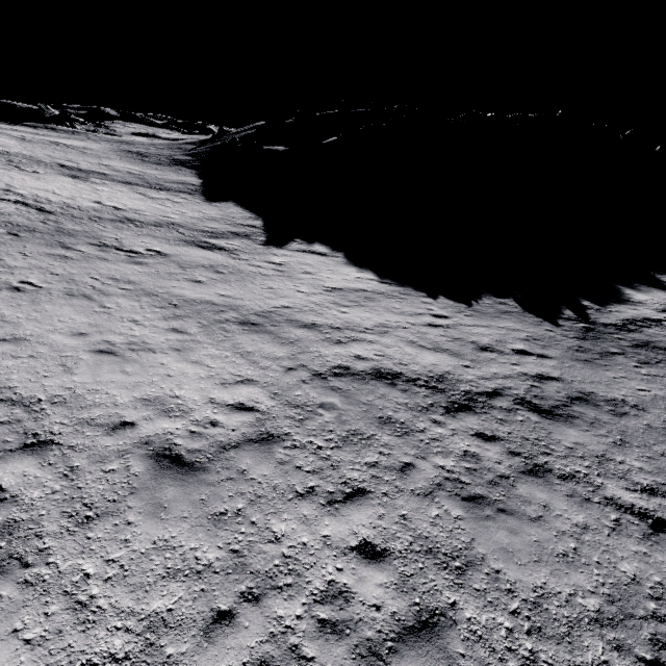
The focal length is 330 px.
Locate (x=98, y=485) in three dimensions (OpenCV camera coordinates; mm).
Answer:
(-3923, 2548, 5566)

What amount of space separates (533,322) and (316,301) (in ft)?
30.1

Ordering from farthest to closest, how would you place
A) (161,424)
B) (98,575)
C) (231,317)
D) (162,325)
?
(231,317) → (162,325) → (161,424) → (98,575)

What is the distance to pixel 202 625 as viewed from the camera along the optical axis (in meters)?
4.21

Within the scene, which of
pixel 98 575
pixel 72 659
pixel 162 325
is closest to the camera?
pixel 72 659

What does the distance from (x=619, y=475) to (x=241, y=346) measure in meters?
9.93

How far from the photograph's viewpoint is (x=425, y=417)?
838cm

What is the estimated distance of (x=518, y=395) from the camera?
960cm

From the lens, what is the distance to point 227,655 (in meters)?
4.00

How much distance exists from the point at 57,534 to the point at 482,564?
650 centimetres

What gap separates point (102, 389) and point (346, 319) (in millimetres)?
7909

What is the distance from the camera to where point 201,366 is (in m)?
8.96

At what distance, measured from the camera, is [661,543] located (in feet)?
19.8

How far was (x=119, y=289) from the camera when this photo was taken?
1204 cm

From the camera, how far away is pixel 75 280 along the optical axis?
472 inches

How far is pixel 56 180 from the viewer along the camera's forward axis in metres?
25.8

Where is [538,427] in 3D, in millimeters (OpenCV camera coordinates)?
(5236, 2399, 8484)

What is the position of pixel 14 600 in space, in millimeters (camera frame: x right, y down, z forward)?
(-3921, 3294, 4094)

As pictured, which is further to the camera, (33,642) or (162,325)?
(162,325)

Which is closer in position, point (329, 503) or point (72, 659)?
point (72, 659)

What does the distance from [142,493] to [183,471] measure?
70 centimetres

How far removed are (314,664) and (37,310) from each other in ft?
37.0

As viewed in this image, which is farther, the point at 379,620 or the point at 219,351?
the point at 219,351
